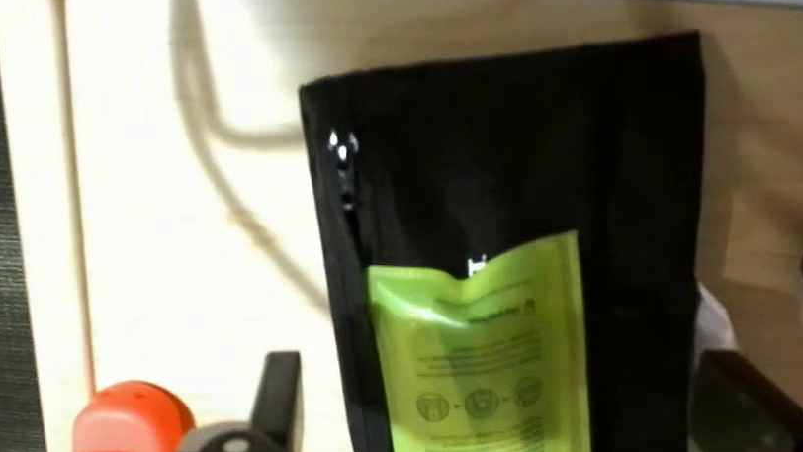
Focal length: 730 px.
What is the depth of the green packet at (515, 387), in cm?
21.1
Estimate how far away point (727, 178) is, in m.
0.197
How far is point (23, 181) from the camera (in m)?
0.218
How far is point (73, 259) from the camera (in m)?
0.228
